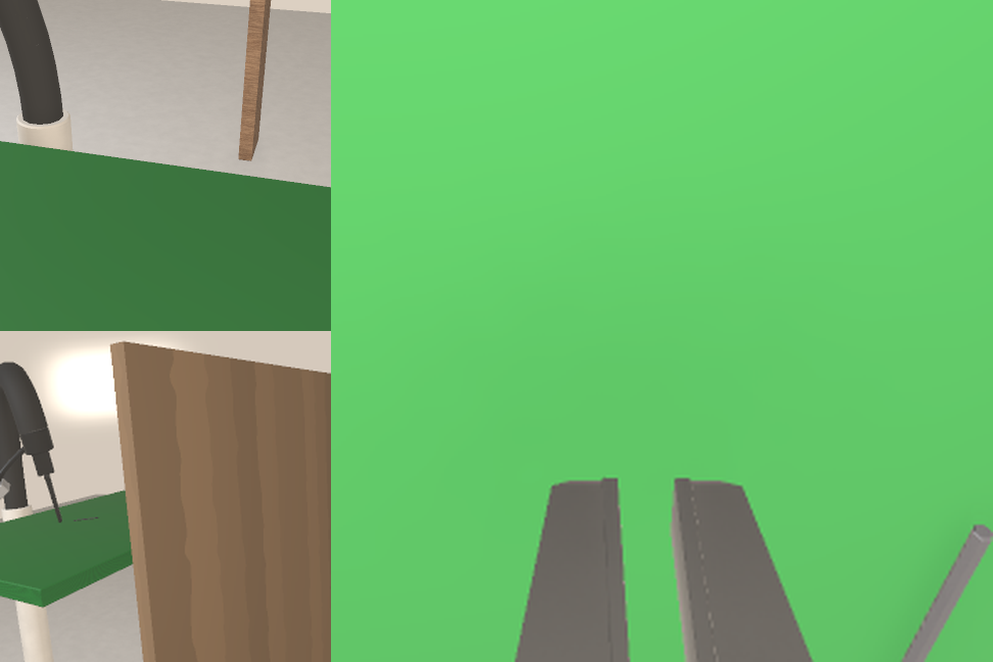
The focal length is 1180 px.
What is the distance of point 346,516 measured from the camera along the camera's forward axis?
0.531ft

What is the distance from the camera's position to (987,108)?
13.5 cm

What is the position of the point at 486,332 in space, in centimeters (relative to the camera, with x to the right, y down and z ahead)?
(-2.1, 0.0, 14.3)

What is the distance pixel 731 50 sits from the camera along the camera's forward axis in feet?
0.402

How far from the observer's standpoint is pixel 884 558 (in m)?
0.193

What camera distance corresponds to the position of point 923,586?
0.202 m

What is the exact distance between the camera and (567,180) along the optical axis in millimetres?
130

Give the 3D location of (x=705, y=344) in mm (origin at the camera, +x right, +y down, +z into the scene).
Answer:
(5, 2, 152)

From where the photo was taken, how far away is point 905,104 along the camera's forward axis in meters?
0.132

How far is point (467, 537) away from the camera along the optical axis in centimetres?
17.0

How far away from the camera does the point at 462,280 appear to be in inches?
5.39
